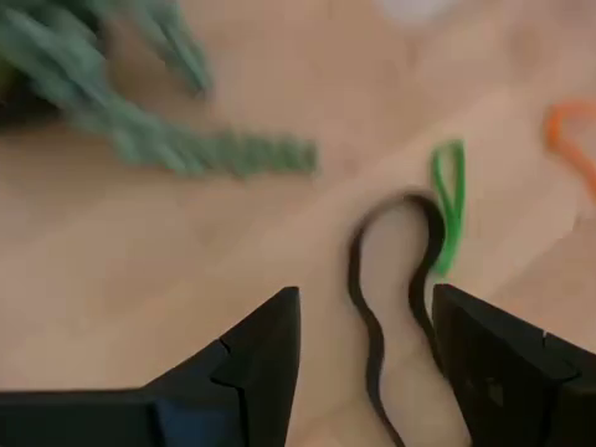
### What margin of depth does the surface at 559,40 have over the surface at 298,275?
4.8 centimetres.

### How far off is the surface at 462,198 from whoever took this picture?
21.6 centimetres.

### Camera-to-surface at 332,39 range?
21.2 centimetres.

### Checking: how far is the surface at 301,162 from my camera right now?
19.8 centimetres.

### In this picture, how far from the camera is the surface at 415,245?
20.9 centimetres.

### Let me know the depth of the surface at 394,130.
21.4 centimetres.

